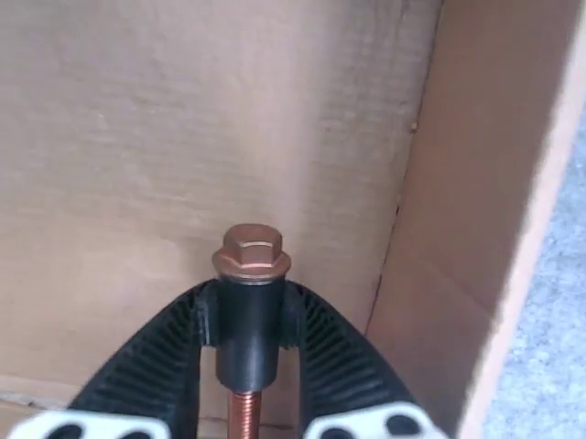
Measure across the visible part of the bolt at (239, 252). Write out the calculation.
Actual size: about 2.0 cm
Endpoints: (214, 252), (286, 252)
Size in the image = 286 - 214 = 72 px
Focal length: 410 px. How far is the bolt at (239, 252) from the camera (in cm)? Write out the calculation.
Distance from the camera = focal length * actual size / size in the image = 410 * 2.0 / 72 = 11.4 cm
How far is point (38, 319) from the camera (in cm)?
15.9
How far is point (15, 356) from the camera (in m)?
0.162
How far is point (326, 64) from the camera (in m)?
0.137
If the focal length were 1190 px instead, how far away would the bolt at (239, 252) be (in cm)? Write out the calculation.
Distance from the camera = focal length * actual size / size in the image = 1190 * 2.0 / 72 = 33.1 cm
